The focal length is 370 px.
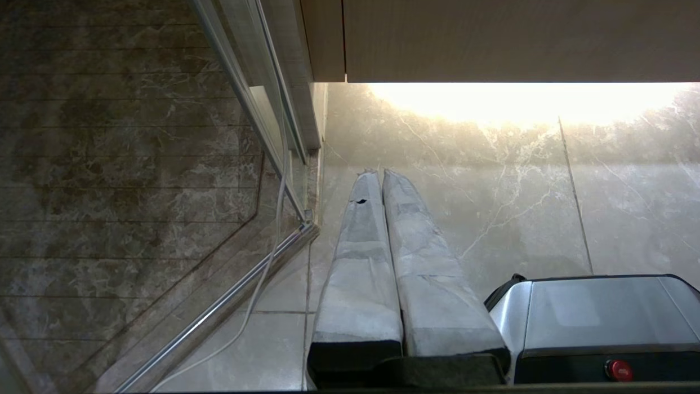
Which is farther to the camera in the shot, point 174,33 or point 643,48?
point 174,33

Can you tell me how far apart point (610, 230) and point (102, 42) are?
1298 millimetres

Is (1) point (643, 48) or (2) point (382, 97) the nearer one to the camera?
(1) point (643, 48)

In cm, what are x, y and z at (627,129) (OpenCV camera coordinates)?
(65.8, -16.0, 87.8)

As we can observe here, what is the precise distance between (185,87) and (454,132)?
2.172 feet

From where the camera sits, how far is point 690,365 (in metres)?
0.48

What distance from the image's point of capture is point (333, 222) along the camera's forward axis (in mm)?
801

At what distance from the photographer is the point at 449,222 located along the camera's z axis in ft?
2.61

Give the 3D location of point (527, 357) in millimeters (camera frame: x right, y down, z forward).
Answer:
(234, 212, 485)

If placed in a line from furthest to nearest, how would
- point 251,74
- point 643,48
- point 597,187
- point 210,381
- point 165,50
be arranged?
point 165,50, point 597,187, point 210,381, point 643,48, point 251,74

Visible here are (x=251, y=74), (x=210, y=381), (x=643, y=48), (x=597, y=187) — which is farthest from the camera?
(x=597, y=187)

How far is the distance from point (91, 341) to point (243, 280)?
0.30m

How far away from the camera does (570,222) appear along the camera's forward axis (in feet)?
2.61

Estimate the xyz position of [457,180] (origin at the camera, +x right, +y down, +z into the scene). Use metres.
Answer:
(0.240, -0.037, 0.834)

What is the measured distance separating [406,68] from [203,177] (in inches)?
19.29

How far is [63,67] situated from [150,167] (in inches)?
15.66

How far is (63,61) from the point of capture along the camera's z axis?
93.3 cm

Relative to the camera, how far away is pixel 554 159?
0.85m

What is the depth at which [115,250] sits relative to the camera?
742 mm

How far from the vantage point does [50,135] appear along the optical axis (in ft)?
2.80

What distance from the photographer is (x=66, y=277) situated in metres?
0.72

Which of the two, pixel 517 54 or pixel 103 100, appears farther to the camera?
pixel 103 100

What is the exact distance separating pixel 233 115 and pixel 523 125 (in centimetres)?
69.1
